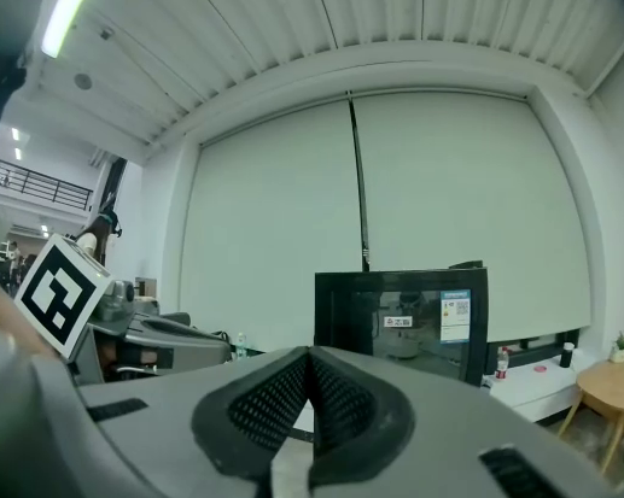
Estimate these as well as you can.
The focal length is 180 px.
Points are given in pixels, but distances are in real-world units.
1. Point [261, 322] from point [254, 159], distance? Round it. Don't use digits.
One hundred thirty-one centimetres.
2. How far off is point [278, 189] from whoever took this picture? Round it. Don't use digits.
One hundred thirty-two centimetres.
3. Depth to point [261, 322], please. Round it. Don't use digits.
One hundred twenty-one centimetres.
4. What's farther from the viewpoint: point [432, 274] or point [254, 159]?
Point [254, 159].
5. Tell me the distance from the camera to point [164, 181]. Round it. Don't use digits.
One hundred fifty-five centimetres.
